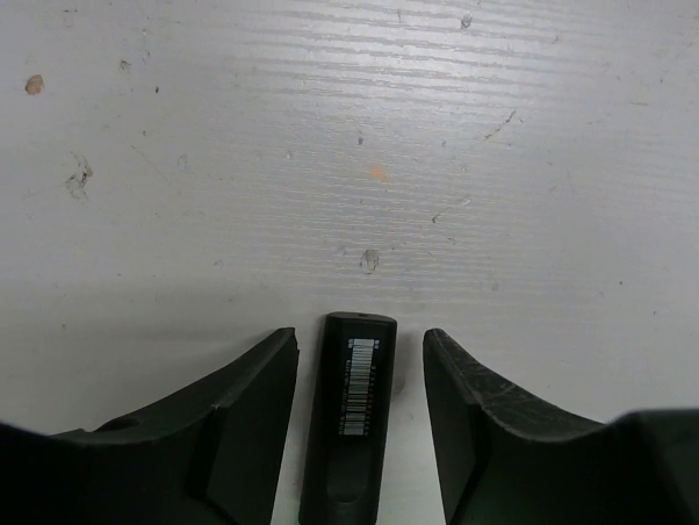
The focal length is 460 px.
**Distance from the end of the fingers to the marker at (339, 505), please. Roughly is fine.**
6 cm

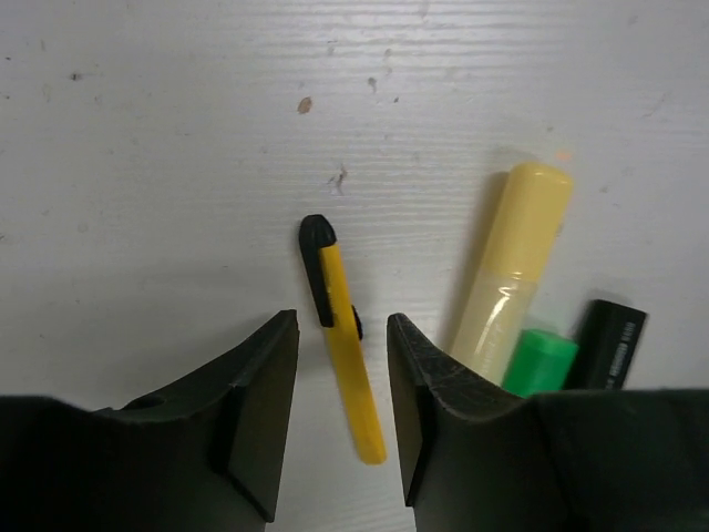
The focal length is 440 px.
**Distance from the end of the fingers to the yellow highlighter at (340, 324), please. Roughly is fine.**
1 cm

